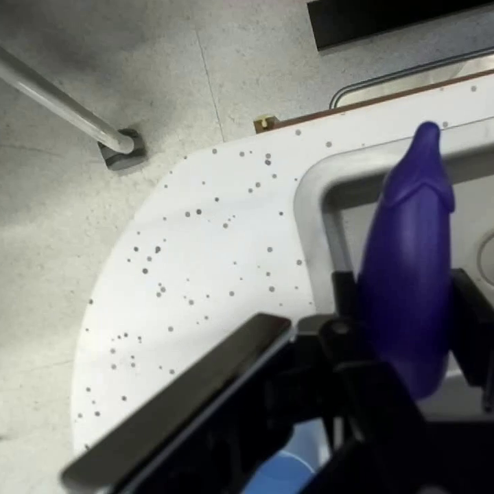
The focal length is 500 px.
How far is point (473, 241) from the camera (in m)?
0.331
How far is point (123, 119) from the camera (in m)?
0.822
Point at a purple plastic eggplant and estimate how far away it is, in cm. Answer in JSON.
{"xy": [407, 267], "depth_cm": 14.5}
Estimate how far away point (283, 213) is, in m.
0.266
